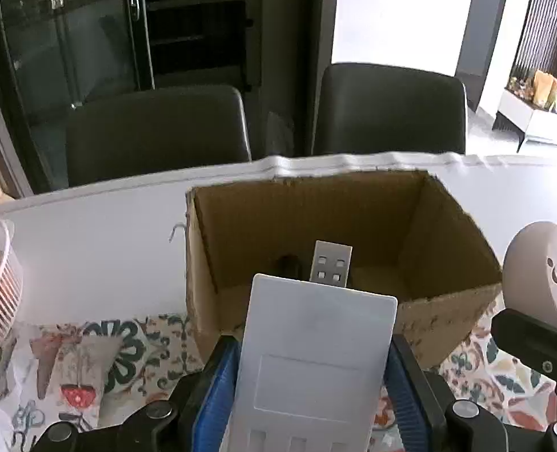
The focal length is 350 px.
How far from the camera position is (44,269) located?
433mm

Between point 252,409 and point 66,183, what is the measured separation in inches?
73.53

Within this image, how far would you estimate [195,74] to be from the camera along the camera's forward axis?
253.1 centimetres

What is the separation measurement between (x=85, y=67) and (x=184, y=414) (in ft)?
5.174

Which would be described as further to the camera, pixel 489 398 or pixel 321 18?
pixel 321 18

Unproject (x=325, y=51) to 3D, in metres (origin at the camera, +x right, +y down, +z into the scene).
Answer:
(0.171, -0.689, 1.253)

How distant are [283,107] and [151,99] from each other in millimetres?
1137

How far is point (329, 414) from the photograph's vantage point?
0.099 metres

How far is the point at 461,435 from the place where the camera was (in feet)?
0.197

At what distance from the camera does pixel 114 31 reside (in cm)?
114.7

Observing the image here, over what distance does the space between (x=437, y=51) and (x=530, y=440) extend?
1613mm

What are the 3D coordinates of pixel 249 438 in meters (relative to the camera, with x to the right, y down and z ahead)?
(-0.011, 0.067, 0.097)

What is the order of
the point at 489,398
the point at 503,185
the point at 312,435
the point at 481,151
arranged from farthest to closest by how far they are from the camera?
the point at 481,151 > the point at 503,185 > the point at 489,398 > the point at 312,435

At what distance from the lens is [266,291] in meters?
0.110

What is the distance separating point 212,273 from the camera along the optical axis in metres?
0.371

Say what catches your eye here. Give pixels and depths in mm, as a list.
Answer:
- cardboard box [420,233]: 356 mm

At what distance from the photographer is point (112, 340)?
0.324 m

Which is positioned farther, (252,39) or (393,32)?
(252,39)
